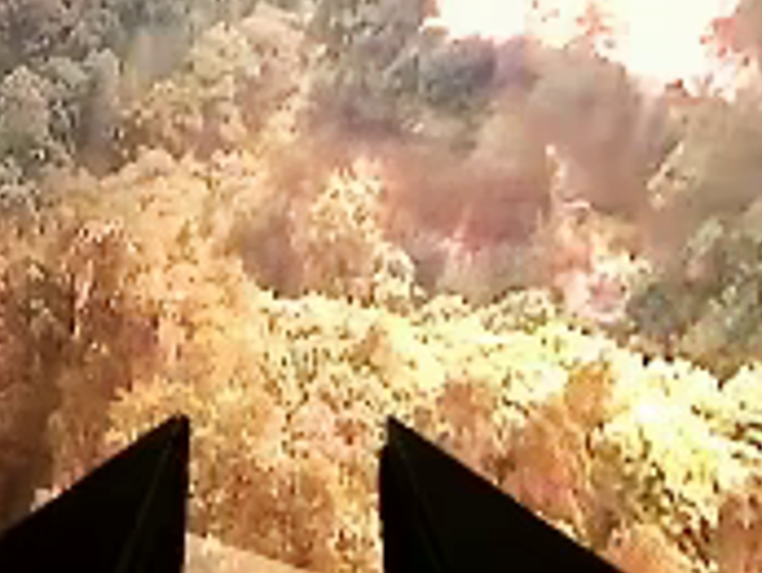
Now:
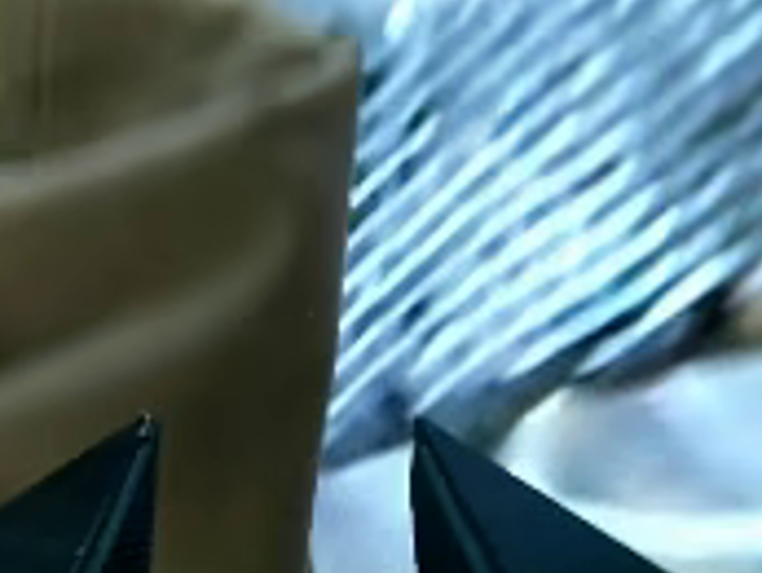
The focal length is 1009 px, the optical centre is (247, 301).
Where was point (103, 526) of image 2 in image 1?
on the gripper
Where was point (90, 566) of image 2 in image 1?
on the gripper
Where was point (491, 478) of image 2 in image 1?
on the gripper
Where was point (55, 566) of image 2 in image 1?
on the gripper
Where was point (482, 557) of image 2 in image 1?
on the gripper
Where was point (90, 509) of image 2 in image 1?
on the gripper
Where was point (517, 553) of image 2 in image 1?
on the gripper
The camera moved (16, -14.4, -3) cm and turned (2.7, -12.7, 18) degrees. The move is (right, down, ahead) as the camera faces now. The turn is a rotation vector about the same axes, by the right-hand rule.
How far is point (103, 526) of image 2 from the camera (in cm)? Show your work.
Match in image 1: it moves with the camera, so can't triangulate
Estimated depth ~ 13.0 cm
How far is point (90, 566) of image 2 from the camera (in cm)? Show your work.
Match in image 1: it moves with the camera, so can't triangulate
Estimated depth ~ 12.4 cm
